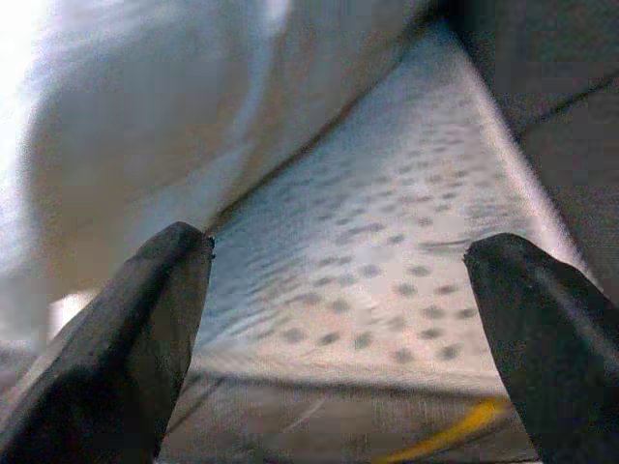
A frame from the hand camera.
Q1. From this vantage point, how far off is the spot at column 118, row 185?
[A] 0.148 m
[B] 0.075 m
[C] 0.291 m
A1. A

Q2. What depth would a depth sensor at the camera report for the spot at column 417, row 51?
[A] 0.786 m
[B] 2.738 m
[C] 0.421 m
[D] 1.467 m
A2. C

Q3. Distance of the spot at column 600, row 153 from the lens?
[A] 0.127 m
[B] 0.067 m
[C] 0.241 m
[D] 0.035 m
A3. C

